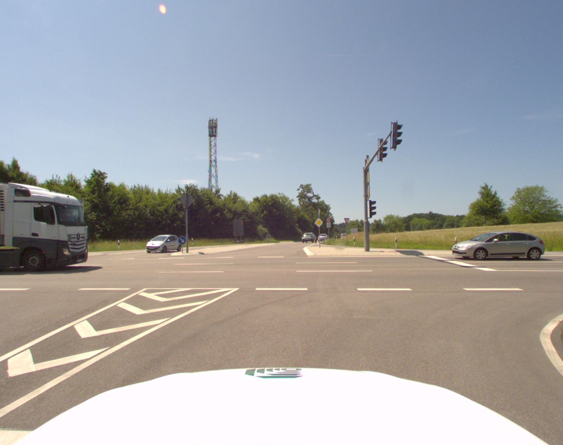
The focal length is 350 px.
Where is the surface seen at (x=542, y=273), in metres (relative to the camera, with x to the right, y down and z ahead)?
(9.48, 1.85, 12.97)

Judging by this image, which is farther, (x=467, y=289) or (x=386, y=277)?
(x=386, y=277)

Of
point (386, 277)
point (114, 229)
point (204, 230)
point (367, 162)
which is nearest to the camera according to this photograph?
point (386, 277)

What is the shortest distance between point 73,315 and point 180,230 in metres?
51.7

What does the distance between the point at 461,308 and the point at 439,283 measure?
3.70 m

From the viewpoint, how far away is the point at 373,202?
23.3 meters

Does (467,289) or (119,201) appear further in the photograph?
(119,201)

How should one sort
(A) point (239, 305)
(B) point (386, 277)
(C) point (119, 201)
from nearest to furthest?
(A) point (239, 305) < (B) point (386, 277) < (C) point (119, 201)

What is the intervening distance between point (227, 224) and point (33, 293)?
54099 millimetres

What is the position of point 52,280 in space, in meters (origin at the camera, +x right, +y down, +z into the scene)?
(-8.43, 2.08, 12.36)

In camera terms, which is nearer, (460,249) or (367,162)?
(460,249)

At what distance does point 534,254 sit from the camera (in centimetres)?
1809

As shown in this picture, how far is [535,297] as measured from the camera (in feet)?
27.5

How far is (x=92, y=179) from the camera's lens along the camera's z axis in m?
49.7

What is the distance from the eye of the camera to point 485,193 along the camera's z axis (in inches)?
3090

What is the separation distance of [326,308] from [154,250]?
23.1 m

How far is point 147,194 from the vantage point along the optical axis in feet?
201

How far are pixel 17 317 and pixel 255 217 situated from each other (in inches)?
2550

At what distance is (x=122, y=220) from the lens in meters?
50.8

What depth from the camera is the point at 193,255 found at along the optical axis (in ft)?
78.0

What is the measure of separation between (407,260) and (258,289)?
36.8ft

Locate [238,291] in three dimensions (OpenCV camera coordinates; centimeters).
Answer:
(-121, 190, 948)

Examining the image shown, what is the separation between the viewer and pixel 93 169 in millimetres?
53407
